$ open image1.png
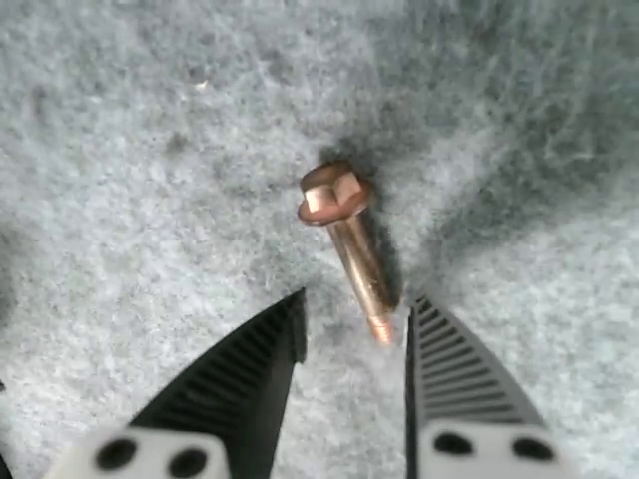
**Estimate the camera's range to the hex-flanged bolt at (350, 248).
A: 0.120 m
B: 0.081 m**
A: 0.120 m

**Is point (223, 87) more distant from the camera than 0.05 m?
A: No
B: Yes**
B: Yes

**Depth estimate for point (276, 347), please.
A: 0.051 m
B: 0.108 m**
B: 0.108 m

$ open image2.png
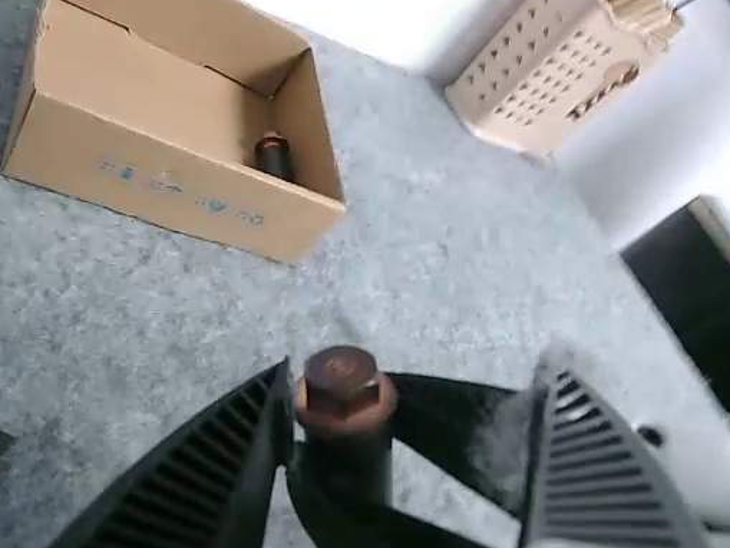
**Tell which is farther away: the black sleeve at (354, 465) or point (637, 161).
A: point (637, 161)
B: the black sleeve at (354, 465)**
A: point (637, 161)

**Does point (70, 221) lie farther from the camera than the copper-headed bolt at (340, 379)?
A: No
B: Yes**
B: Yes

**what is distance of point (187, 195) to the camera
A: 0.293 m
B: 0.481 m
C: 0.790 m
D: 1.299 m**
A: 0.293 m

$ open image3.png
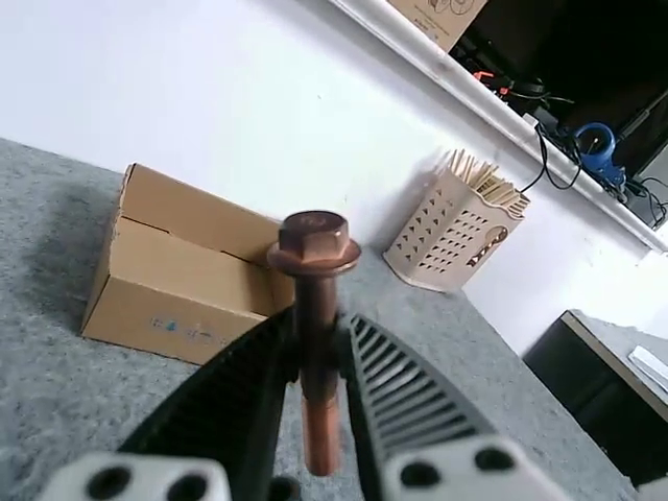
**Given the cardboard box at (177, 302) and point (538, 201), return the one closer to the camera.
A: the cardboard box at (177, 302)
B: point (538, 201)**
A: the cardboard box at (177, 302)

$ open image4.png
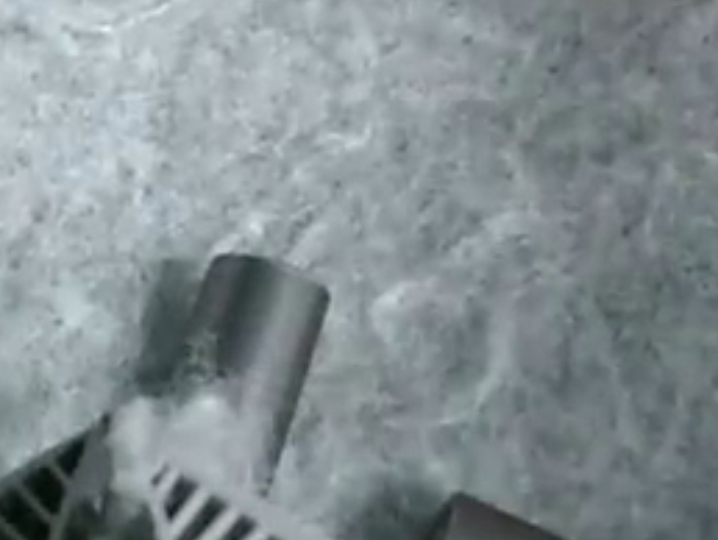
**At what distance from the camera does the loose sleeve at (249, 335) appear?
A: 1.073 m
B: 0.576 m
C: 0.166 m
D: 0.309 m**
C: 0.166 m

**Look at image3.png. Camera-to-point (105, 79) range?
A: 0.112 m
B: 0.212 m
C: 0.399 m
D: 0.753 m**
C: 0.399 m

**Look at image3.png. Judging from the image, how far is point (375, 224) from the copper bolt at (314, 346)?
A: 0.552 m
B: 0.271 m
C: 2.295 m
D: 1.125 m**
A: 0.552 m

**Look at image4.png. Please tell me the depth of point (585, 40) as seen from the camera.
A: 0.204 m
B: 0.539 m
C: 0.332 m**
A: 0.204 m

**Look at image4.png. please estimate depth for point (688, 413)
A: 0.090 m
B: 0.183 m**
B: 0.183 m

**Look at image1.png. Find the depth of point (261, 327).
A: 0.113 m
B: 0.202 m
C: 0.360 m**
A: 0.113 m

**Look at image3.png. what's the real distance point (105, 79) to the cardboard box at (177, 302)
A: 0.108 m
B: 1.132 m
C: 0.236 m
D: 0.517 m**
C: 0.236 m

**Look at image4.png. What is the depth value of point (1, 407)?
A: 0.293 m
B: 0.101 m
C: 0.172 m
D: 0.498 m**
C: 0.172 m

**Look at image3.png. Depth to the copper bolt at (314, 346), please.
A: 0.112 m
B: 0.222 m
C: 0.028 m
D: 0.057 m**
A: 0.112 m

